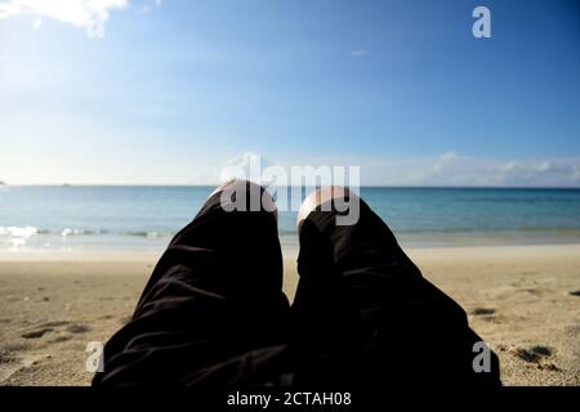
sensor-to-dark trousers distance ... 0.765 m
